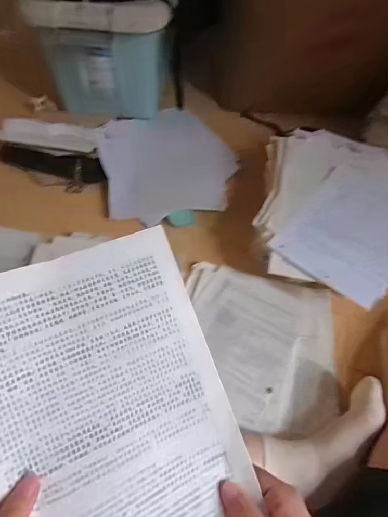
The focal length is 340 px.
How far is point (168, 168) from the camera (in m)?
0.824
